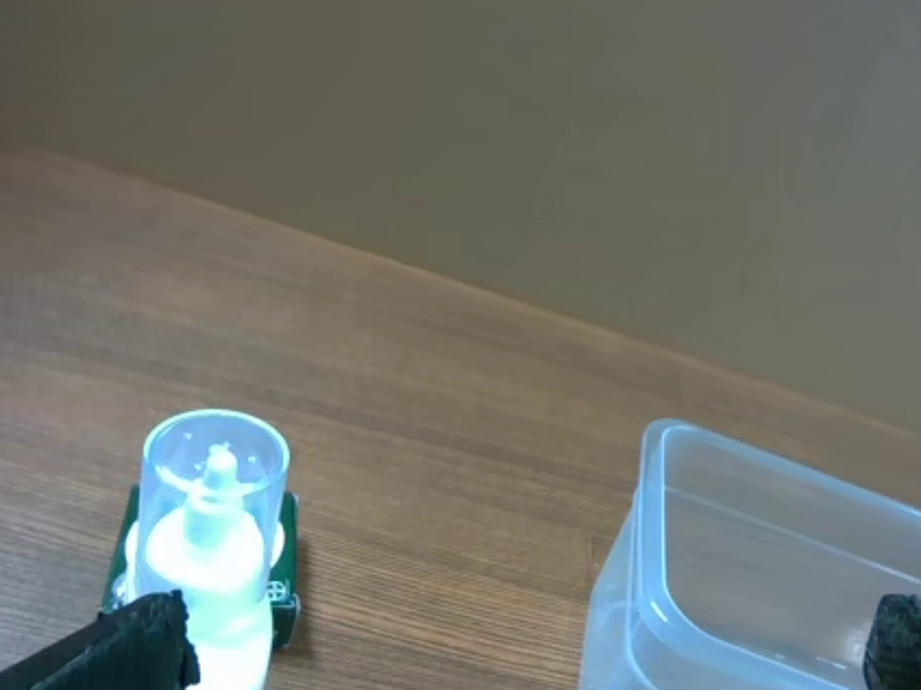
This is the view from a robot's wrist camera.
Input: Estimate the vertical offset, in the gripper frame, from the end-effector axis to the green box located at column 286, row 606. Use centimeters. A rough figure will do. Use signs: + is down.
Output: +12
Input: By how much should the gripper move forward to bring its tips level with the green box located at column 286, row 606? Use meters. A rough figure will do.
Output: 0.13
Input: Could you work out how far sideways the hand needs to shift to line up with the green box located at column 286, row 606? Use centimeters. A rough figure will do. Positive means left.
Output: +9
